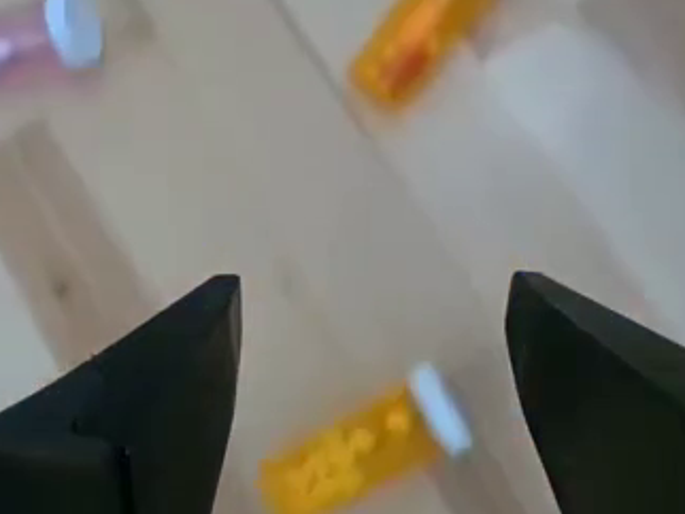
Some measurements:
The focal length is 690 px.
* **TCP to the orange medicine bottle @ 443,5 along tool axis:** 13.1 centimetres
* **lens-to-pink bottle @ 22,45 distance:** 24.8 centimetres
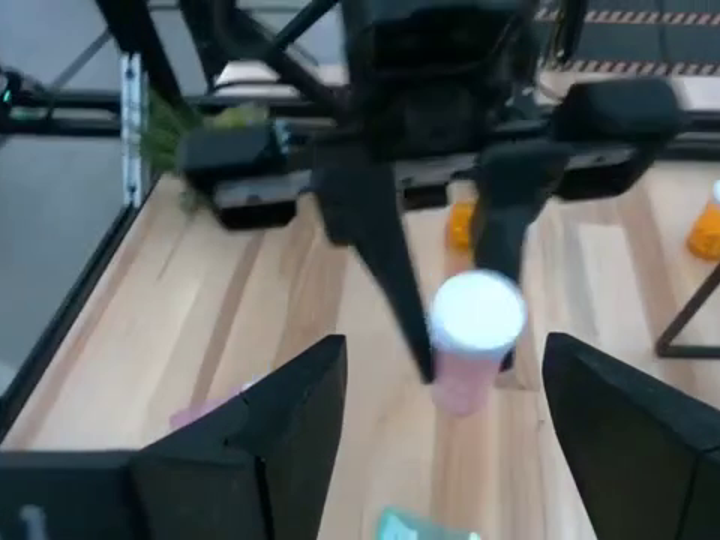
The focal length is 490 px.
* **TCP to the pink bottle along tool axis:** 2.6 centimetres
